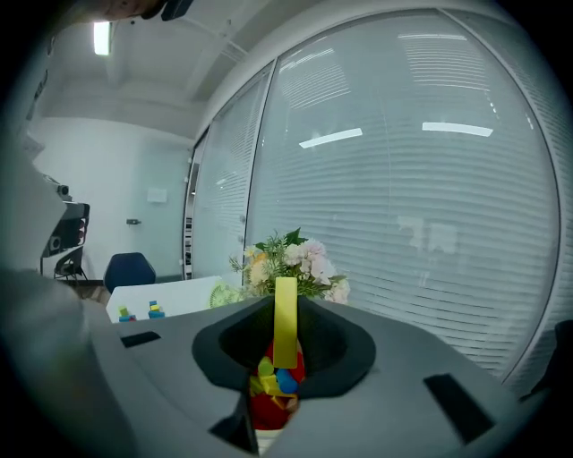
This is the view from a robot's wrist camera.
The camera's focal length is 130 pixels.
The 3D distance between the spot at pixel (x=174, y=157) and the spot at pixel (x=261, y=277) comes to 2.596 metres.
The offset in depth of the spot at pixel (x=239, y=238) relative to the spot at pixel (x=332, y=191) is 0.277 metres.
The spot at pixel (x=240, y=184) lies at roughly 0.661 metres from the camera.
The camera is separated from the spot at pixel (x=261, y=277) by 0.240 metres.
The direct distance between the spot at pixel (x=332, y=191) and the spot at pixel (x=240, y=184) works out to 0.496 metres.
Looking through the camera, the spot at pixel (x=174, y=157) is about 1.656 metres away.
From the camera, the spot at pixel (x=252, y=172) is more distant than the spot at pixel (x=391, y=252) by 0.342 metres.
